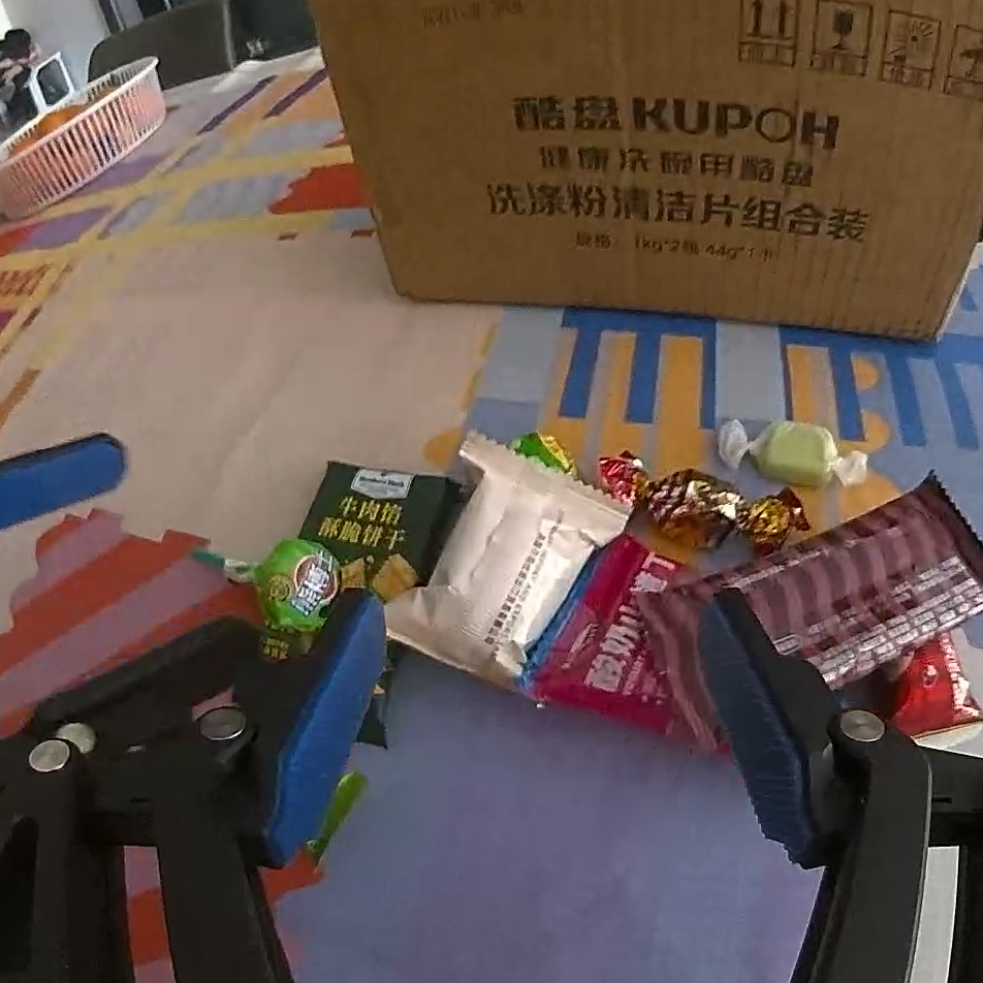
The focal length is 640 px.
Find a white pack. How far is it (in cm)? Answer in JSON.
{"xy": [522, 567], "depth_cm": 15.7}
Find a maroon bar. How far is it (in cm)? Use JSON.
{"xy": [852, 597], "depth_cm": 14.2}
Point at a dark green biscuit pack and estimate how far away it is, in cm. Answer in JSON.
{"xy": [375, 534], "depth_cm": 18.8}
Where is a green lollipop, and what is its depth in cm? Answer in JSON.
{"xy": [298, 584], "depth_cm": 15.8}
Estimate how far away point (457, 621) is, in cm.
14.8
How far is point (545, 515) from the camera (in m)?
0.166
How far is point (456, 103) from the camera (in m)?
0.190
